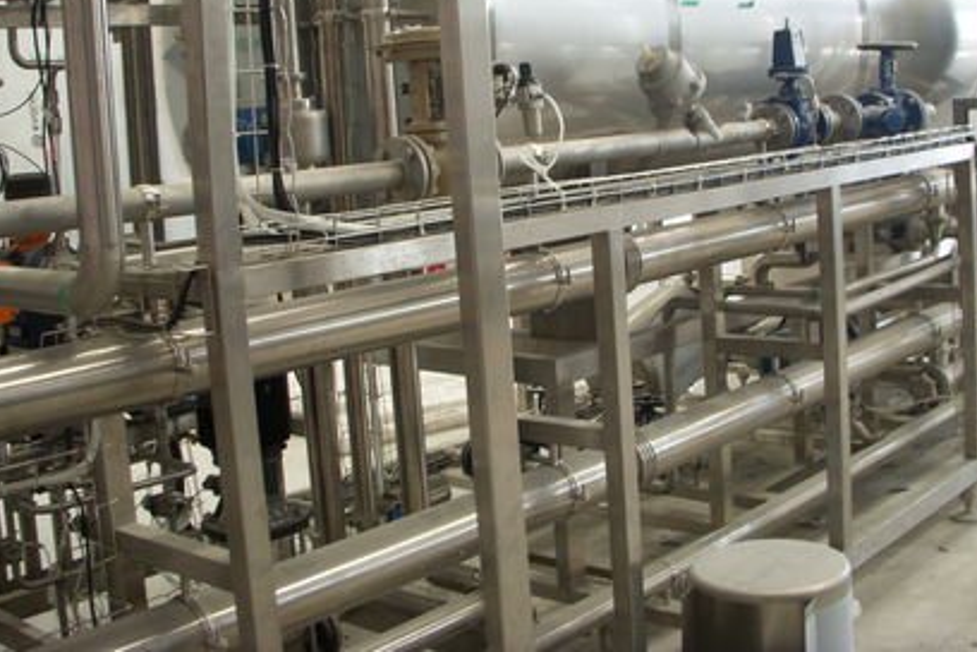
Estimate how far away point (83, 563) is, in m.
2.481
